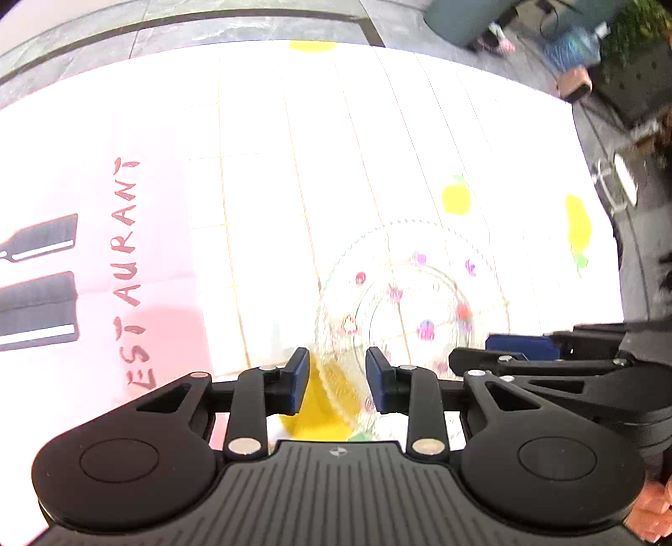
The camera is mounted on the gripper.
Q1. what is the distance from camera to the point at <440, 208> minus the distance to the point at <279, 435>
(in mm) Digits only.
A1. 61

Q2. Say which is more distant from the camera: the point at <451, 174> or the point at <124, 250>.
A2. point at <451, 174>

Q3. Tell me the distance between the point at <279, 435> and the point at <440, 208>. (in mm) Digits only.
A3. 182

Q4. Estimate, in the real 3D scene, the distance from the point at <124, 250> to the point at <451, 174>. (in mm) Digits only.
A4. 233

